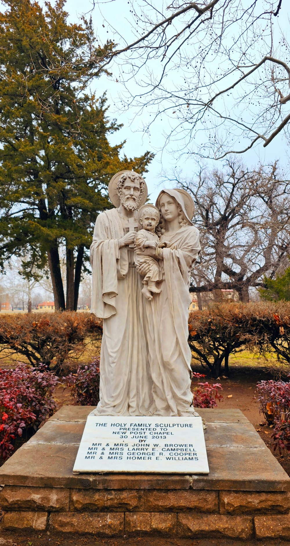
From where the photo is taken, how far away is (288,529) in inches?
104

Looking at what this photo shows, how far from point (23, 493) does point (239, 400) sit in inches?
215

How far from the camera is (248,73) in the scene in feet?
21.4

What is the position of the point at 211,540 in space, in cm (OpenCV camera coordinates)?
(45, 180, 265)

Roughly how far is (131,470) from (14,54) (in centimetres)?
1609

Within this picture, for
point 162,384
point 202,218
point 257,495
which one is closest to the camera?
point 257,495

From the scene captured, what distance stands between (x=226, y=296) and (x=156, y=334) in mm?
12989

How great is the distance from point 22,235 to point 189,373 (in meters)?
12.9

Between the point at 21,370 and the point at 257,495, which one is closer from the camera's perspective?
the point at 257,495

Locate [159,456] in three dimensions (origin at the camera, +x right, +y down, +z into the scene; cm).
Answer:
(11, 134, 288)

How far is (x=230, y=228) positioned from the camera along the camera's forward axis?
18.2m

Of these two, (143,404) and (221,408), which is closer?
(143,404)

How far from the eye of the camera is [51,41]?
13719 mm

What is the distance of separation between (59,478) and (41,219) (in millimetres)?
13319

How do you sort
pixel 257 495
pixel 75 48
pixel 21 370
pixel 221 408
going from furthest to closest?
1. pixel 75 48
2. pixel 221 408
3. pixel 21 370
4. pixel 257 495

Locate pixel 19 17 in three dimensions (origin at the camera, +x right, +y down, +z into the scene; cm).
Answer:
(-472, -961, 1482)

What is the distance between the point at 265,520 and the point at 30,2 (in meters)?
18.7

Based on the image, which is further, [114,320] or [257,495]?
[114,320]

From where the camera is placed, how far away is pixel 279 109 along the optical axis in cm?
684

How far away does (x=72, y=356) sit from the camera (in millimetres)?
8312

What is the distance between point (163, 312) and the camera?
354cm

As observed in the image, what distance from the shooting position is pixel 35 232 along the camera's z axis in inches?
560

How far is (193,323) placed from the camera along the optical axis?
8445 millimetres
